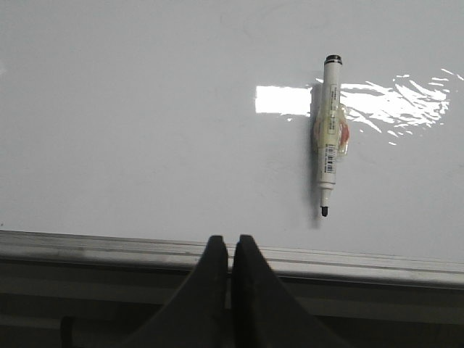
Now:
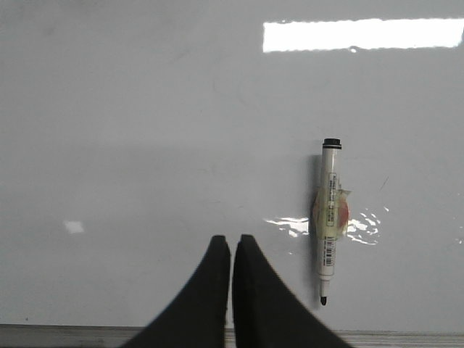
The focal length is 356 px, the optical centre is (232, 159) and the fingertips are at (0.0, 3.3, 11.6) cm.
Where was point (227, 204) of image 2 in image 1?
[228, 121]
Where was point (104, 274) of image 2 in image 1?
[92, 181]
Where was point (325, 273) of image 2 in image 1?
[327, 181]
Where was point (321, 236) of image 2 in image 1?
[322, 145]
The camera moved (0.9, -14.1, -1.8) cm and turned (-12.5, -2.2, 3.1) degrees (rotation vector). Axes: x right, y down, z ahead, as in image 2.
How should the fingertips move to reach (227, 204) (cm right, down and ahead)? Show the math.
Match in image 1: (228, 121)
Lens distortion: small
Corrected for the turn = (228, 121) rotated by (12.5, 2.2, -3.1) degrees = (238, 39)
Parallax in y = 39 - 204 = -165 px
Pixels from centre = 39 - 159 = -120 px
Depth = (focal length * move down - pixels from centre * move ahead) / parallax = (356 * (-14.1) - (-120) * (-1.8)) / (-165) = (-5019.6 - 216) / (-165) = -5235.6 / (-165) = 31.7 cm
Right of the camera = (x - centre x) * depth / focal length = (227 - 232) * 31.7 / 356 = -0.4 cm
Down from the camera = (y - centre y) * depth / focal length = (204 - 159) * 31.7 / 356 = 4.0 cm
Offset = (right, down, depth) - fingertips = (-0.4, 4.0, 31.7) - (0.0, 3.3, 11.6) = (-0.4, 0.7, 20.1) cm
Between the fingers? no
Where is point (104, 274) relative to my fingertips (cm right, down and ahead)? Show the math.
Match in image 1: (92, 181)
Lens distortion: small
Corrected for the turn = (92, 181) rotated by (12.5, 2.2, -3.1) degrees = (106, 110)
Parallax in y = 110 - 274 = -164 px
Pixels from centre = 110 - 159 = -49 px
Depth = (focal length * move down - pixels from centre * move ahead) / parallax = (356 * (-14.1) - (-49) * (-1.8)) / (-164) = (-5019.6 - 88.2) / (-164) = -5107.8 / (-164) = 31.1 cm
Right of the camera: about -11.1 cm
Down from the camera: about 9.9 cm
Offset = (right, down, depth) - fingertips = (-11.1, 9.9, 31.1) - (0.0, 3.3, 11.6) = (-11.1, 6.6, 19.5) cm
Between the fingers? no
